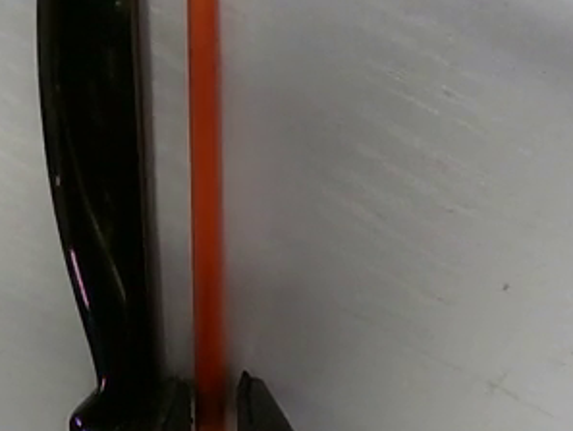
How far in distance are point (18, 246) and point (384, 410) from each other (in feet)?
0.249

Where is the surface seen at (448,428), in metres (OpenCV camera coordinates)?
(0.032, 0.041, 0.145)

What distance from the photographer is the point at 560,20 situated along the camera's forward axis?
0.118 meters

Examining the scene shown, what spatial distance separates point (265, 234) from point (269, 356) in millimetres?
25

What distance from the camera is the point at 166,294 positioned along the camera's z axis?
5.43 inches

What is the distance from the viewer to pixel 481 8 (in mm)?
118

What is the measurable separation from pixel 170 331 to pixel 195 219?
24 mm

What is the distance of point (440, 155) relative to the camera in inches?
4.96

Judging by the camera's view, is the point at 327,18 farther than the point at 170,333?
No

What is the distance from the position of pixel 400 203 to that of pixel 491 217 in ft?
0.050

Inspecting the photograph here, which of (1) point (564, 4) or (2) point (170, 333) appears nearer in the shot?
(1) point (564, 4)

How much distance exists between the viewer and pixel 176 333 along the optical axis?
0.141 meters

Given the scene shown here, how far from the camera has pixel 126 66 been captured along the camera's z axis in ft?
0.397

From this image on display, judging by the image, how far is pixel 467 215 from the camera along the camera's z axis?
0.129 metres

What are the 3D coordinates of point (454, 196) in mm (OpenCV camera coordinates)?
(28, -3, 128)

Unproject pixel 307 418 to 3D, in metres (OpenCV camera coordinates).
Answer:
(0.004, 0.040, 0.146)

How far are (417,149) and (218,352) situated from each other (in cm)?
5.2

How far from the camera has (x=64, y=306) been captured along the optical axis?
140mm

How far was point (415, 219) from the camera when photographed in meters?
0.130

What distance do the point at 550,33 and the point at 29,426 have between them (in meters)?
0.121
